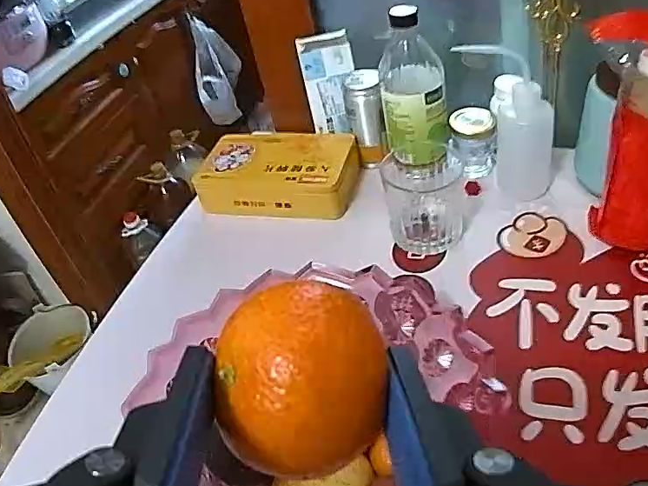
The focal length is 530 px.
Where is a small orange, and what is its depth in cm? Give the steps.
Pixel: (301, 350)
Opposite edges: (216, 379), (386, 379)
Span in the image = 386 - 216 = 170 px
True span ≈ 3.6 cm
Depth = focal length × true span / span in the image = 530 × 3.6 / 170 = 11.2 cm
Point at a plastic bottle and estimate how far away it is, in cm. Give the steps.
Pixel: (413, 71)
Opposite edges: (381, 88), (444, 81)
Span in the image = √((444 - 381)² + (88 - 81)²) = 63 px
True span ≈ 7.0 cm
Depth = focal length × true span / span in the image = 530 × 7.0 / 63 = 58.9 cm
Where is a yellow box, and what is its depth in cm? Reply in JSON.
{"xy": [253, 174], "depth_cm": 61.6}
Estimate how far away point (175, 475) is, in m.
0.078
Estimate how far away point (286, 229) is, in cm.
60.3
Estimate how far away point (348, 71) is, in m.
0.648
